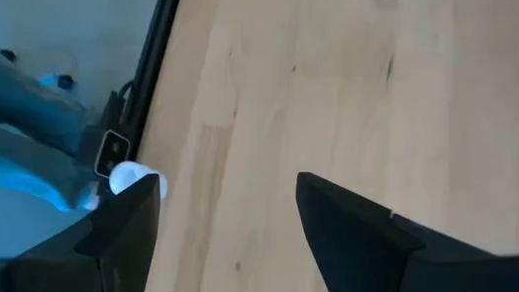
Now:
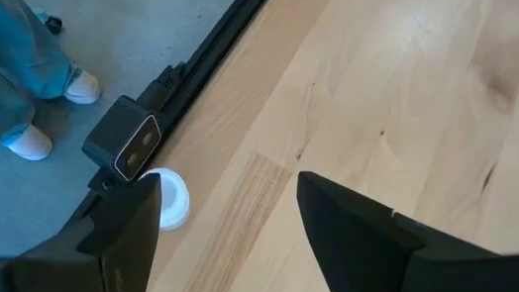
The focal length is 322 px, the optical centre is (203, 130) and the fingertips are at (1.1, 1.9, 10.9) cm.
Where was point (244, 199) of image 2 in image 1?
[204, 164]
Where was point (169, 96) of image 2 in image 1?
[129, 110]
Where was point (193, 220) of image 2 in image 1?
[172, 193]
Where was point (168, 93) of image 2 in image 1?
[126, 108]
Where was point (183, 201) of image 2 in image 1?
[164, 185]
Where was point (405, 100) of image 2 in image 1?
[307, 33]
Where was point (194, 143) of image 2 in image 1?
[156, 138]
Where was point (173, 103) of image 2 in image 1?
[134, 115]
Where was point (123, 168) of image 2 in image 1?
[104, 172]
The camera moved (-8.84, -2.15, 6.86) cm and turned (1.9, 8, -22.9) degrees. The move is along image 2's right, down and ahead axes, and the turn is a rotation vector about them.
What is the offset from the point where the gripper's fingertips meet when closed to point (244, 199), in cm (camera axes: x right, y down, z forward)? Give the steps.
In image 1: (204, 164)
Lens distortion: small
Corrected for the turn = (204, 164) rotated by (-1.9, -8, 22.9) degrees = (144, 164)
Parallax in x = 144 − 244 = -100 px
Pixels from centre = 144 − 203 = -59 px
Depth = (focal length × move right − pixels from centre × move ahead) ÷ parallax = (322 × (-8.84) − (-59) × 6.86) ÷ (-100) = (-2846.48 − (-404.74)) ÷ (-100) = -2441.74 ÷ (-100) = 24.4 cm
Right of the camera = (x − centre x) × depth ÷ focal length = (244 − 203) × 24.4 ÷ 322 = 3.1 cm
Down from the camera = (y − centre y) × depth ÷ focal length = (199 − 130) × 24.4 ÷ 322 = 5.2 cm
From the fingertips = (right, down, depth) − fingertips = (3.1, 5.2, 24.4) − (1.1, 1.9, 10.9) = (2.0, 3.3, 13.5) cm
Between the fingers? no
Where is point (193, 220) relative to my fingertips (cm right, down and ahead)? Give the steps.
In image 1: (172, 193)
Lens distortion: small
Corrected for the turn = (172, 193) rotated by (-1.9, -8, 22.9) degrees = (101, 179)
Parallax in x = 101 − 193 = -92 px
Pixels from centre = 101 − 203 = -102 px
Depth = (focal length × move right − pixels from centre × move ahead) ÷ parallax = (322 × (-8.84) − (-102) × 6.86) ÷ (-92) = (-2846.48 − (-699.72)) ÷ (-92) = -2146.76 ÷ (-92) = 23.3 cm
Right of the camera = (x − centre x) × depth ÷ focal length = (193 − 203) × 23.3 ÷ 322 = -0.7 cm
Down from the camera = (y − centre y) × depth ÷ focal length = (220 − 130) × 23.3 ÷ 322 = 6.5 cm
From the fingertips = (right, down, depth) − fingertips = (-0.7, 6.5, 23.3) − (1.1, 1.9, 10.9) = (-1.8, 4.6, 12.4) cm
Between the fingers? no
